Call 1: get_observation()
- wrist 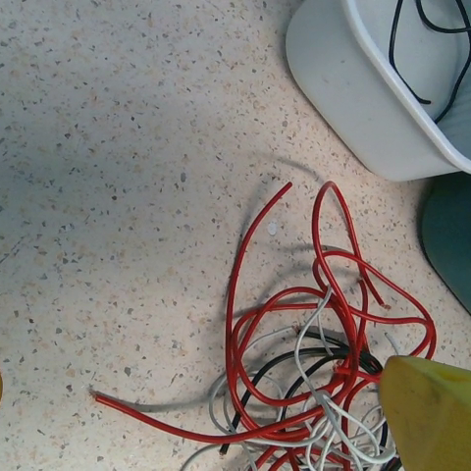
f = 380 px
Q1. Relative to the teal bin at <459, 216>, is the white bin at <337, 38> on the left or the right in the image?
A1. left

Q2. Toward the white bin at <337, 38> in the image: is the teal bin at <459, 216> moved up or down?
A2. up

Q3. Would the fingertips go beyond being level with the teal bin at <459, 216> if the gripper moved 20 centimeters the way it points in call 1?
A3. yes

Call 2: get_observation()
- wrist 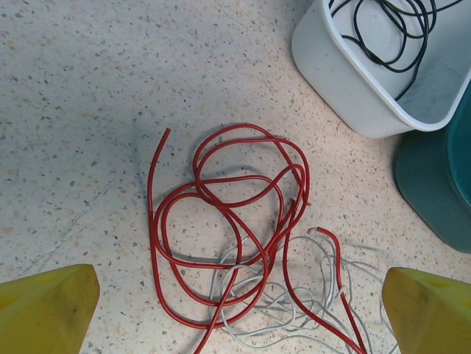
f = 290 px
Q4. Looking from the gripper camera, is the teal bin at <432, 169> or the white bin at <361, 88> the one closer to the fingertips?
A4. the white bin

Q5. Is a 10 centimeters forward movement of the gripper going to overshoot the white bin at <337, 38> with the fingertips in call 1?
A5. no

